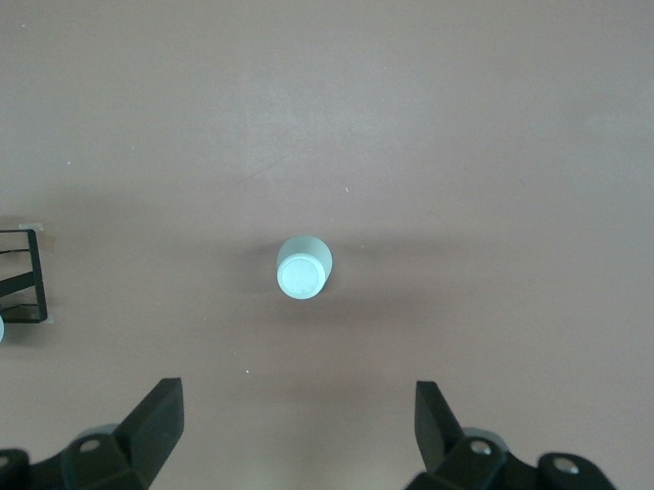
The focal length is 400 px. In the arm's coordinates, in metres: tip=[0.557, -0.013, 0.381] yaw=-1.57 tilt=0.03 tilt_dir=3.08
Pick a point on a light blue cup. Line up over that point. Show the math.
Light blue cup: pixel (305, 260)
Where the gripper would land: (318, 258)
Offset right in the picture ≈ -0.015 m
Offset up in the picture ≈ -0.001 m
Picture right, in the arm's axes = (cos(yaw), sin(yaw)) = (cos(-1.57), sin(-1.57)) = (0.001, -1.000)
Picture up, in the arm's axes = (-sin(yaw), cos(yaw)) = (1.000, 0.001)
Move = offset right × picture right + offset up × picture up = -0.015 × (0.001, -1.000) + (-0.001) × (1.000, 0.001) = (-0.001, 0.015) m
New position = tip + move = (0.557, -0.013) + (-0.001, 0.015) = (0.556, 0.002) m
Distance to move = √((-0.001)² + 0.015²) = 0.015 m
Lined up before the move (within 0.02 m)? 0.015 < 0.02, so yes
